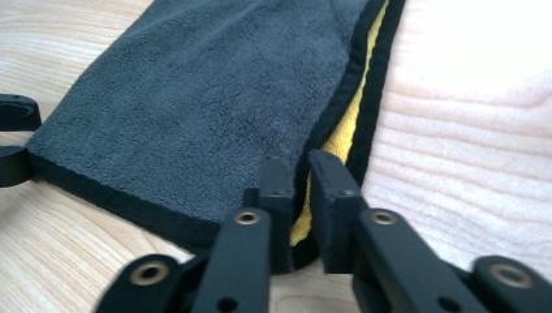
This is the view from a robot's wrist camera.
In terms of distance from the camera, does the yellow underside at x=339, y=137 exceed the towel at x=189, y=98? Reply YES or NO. NO
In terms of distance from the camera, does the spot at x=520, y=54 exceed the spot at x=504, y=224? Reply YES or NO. YES
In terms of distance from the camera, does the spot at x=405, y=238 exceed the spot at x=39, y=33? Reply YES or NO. NO
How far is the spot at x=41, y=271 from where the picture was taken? It's roughly 14.4 cm from the lens.
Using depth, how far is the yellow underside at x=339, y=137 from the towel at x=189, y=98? I get 9.2 cm.
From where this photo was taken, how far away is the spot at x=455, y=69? Close to 14.0 cm.
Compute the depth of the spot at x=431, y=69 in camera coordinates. About 14.4 cm from the camera.
